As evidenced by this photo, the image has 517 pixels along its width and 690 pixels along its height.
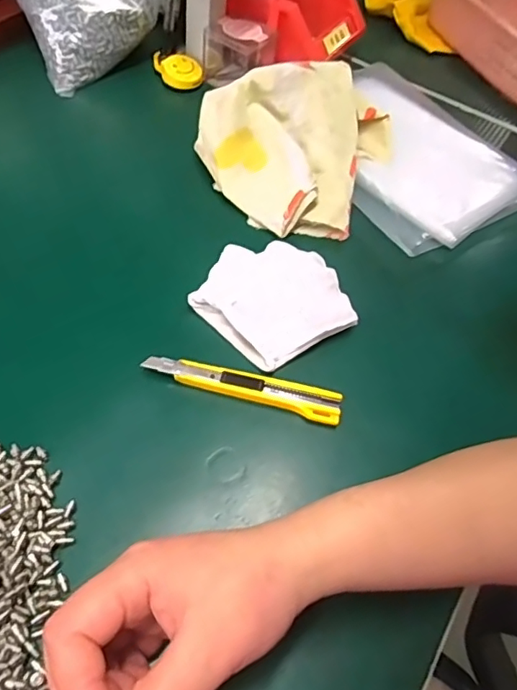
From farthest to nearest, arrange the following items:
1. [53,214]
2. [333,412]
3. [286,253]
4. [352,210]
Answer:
1. [53,214]
2. [352,210]
3. [286,253]
4. [333,412]

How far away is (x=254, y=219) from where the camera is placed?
1.549 ft

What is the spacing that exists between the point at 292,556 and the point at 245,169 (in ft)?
1.144

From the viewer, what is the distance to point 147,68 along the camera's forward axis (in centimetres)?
59.2

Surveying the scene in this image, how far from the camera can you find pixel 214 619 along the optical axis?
218mm

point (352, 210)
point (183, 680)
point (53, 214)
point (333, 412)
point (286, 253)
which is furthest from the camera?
point (53, 214)

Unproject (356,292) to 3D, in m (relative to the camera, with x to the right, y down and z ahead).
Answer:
(0.082, -0.044, 0.459)

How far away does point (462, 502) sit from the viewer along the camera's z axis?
0.281 metres

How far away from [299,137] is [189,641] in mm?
420

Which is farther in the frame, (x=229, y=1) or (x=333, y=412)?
(x=229, y=1)

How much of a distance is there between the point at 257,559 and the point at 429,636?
12.4cm

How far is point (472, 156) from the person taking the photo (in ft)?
1.780

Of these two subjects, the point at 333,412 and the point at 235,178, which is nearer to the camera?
the point at 333,412

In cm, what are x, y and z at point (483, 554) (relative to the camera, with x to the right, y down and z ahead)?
(11.4, 10.6, 27.7)

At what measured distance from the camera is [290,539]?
24.9 cm

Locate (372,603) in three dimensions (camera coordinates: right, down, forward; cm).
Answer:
(6.2, 14.1, 29.7)

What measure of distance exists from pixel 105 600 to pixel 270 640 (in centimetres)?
7.0

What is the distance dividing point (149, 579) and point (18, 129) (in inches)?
19.62

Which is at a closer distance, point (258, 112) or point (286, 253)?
point (286, 253)

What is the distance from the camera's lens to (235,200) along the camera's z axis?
48.0 centimetres

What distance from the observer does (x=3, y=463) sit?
12.79 inches

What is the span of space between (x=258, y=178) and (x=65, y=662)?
1.276 ft

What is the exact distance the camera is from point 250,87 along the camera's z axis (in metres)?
0.486
